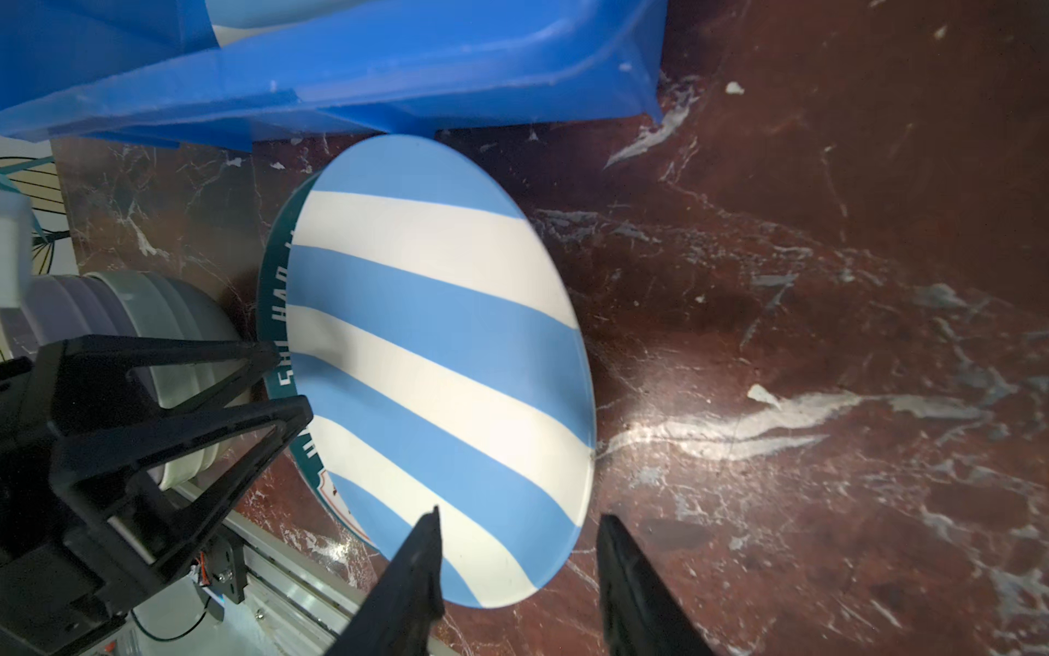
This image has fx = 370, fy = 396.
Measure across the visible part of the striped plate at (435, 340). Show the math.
Physical span ≈ 18.9 cm
Edges: (375, 137), (508, 604)
Apparent span = sqrt((508 - 375)^2 + (604 - 137)^2) = 486 px
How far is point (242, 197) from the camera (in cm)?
27.6
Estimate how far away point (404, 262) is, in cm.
16.3
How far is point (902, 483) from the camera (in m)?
0.121
